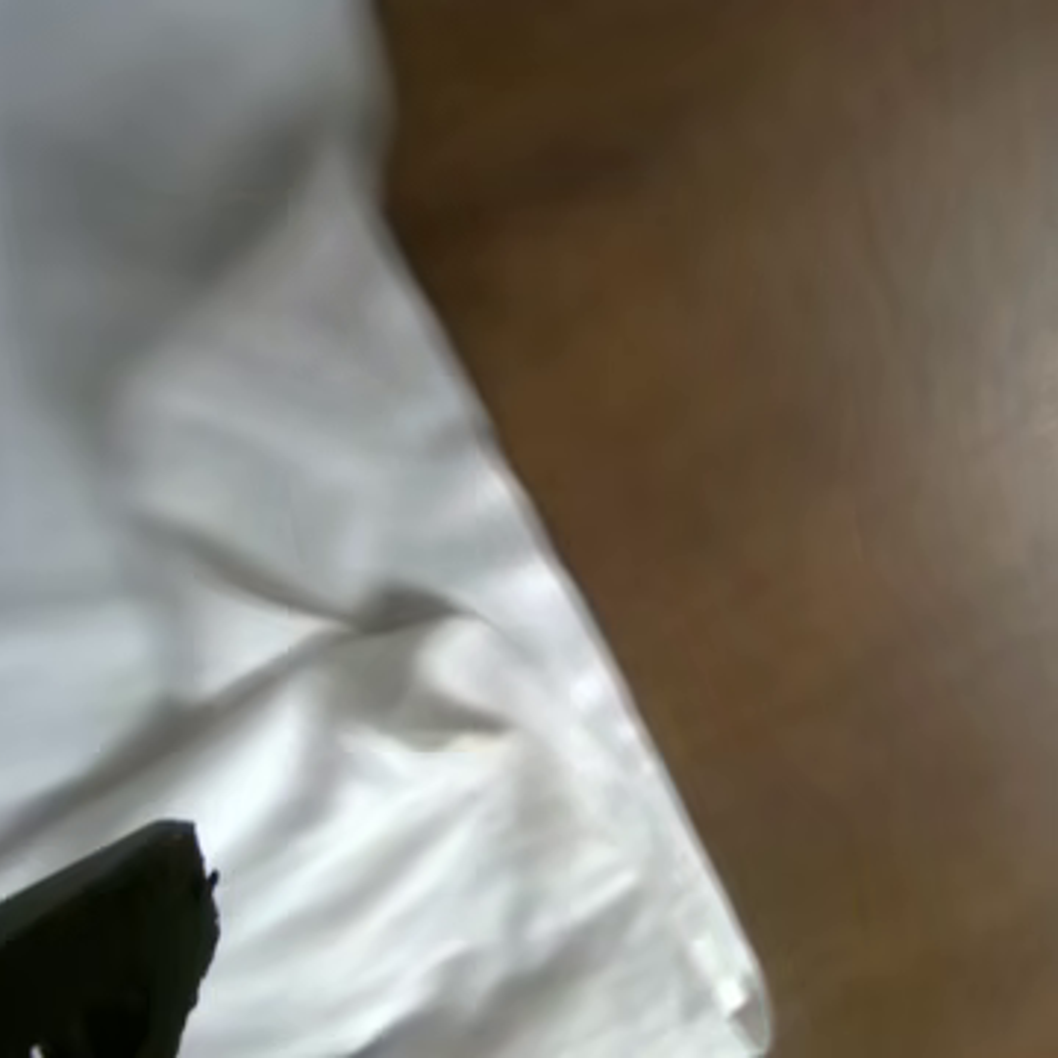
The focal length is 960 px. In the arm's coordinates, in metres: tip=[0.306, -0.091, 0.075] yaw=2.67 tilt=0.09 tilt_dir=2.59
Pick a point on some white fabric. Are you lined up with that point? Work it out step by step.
White fabric: pixel (145, 583)
Where the gripper would land: (614, 518)
Error right in the image ≈ -0.085 m
Error up in the image ≈ -0.010 m
Image right, in the arm's axes = (cos(yaw), sin(yaw)) = (cos(2.67), sin(2.67)) = (-0.891, 0.454)
Image up, in the arm's axes = (-sin(yaw), cos(yaw)) = (-0.454, -0.891)
Move = error right · image right + error up · image up = -0.085 · (-0.891, 0.454) + (-0.010) · (-0.454, -0.891) = (0.080, -0.030) m
Target = tip + move = (0.306, -0.091) + (0.080, -0.030) = (0.386, -0.121) m
Length of the move = √(0.080² + (-0.030)²) = 0.085 m
Lined up (within 0.02 m)? 0.085 ≥ 0.02, so no
